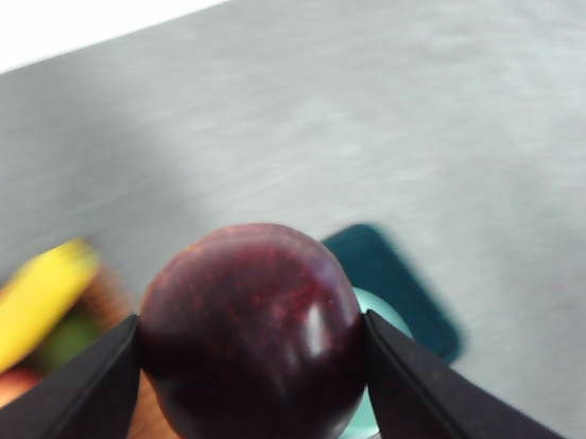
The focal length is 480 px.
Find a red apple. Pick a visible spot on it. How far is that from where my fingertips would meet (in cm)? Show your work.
Where the fingertips would meet: pixel (258, 326), depth: about 12.3 cm
Red apple: pixel (250, 329), depth: about 9.5 cm
Forward = object depth - fingertip depth = 9.5 - 12.3 = -2.8 cm
Right of the fingertips: about -0.2 cm
Down from the fingertips: about -0.6 cm
Straight-line distance = sqrt(forward^2 + right^2 + down^2) = sqrt((-2.8)^2 + (-0.2)^2 + (-0.6)^2) = 2.9 cm
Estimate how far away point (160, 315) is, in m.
0.104
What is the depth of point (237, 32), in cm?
64.4
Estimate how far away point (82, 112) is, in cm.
55.7
